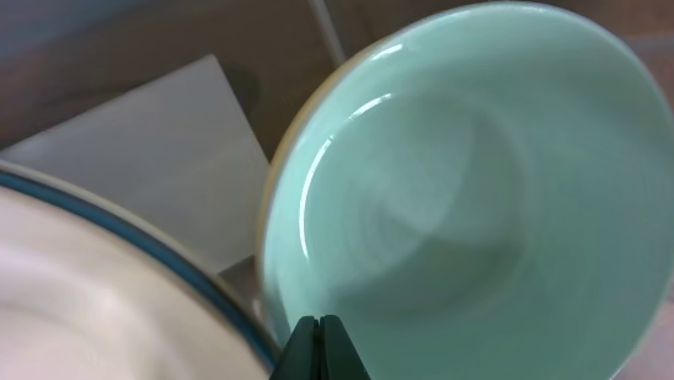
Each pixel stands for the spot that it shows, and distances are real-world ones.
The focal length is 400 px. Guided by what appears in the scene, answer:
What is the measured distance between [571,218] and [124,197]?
0.154m

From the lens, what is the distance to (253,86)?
0.466 ft

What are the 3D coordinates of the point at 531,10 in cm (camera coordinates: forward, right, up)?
(9.8, 4.7, 4.3)

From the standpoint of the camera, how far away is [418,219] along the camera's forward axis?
0.149 m

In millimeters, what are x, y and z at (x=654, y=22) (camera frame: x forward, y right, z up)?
(194, 151, 79)

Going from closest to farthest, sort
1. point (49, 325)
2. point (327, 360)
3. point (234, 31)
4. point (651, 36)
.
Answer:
point (327, 360) < point (49, 325) < point (234, 31) < point (651, 36)

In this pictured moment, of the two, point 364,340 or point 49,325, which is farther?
point 364,340

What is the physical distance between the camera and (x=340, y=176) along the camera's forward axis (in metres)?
0.139

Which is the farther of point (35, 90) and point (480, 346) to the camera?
point (480, 346)

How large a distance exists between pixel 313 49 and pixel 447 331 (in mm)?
115

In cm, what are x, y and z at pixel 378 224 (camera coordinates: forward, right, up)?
(14.6, 1.5, -1.3)

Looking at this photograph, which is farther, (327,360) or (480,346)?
(480,346)

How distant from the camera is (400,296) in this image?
151 mm

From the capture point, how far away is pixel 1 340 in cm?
11.1

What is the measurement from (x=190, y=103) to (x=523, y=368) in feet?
0.475

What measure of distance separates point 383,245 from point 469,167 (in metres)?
0.042

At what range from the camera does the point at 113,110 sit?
0.423ft

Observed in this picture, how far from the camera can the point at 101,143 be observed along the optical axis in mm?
130

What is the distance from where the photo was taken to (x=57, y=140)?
0.126 metres

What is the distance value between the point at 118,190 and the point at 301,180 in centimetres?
6.3

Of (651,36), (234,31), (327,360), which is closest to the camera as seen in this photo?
(327,360)

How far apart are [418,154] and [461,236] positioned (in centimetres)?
3.7

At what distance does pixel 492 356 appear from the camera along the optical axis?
140mm
